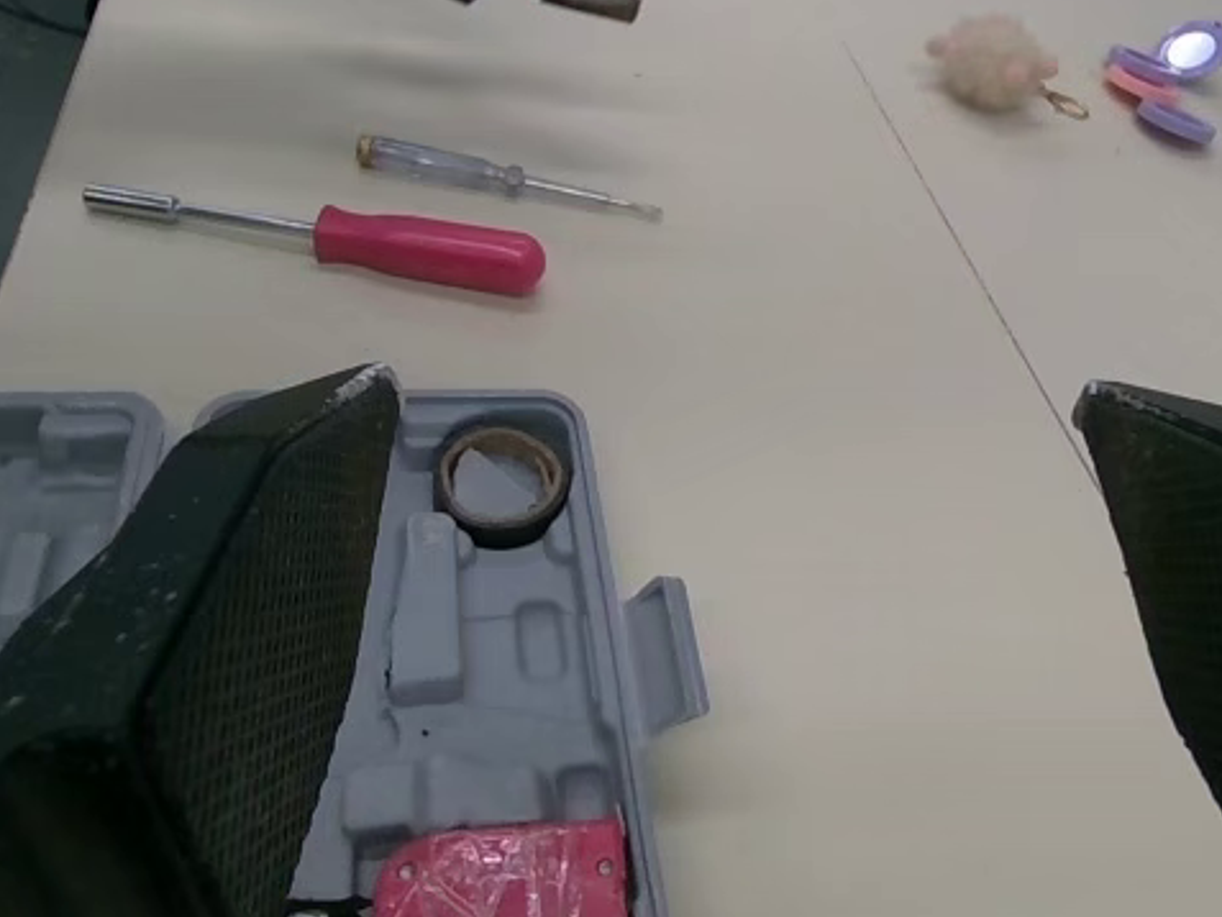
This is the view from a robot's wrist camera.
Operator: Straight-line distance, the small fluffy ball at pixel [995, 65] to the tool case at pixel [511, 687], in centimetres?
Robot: 40.3
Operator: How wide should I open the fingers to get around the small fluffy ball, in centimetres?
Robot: 5.6
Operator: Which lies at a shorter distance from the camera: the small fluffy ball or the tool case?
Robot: tool case
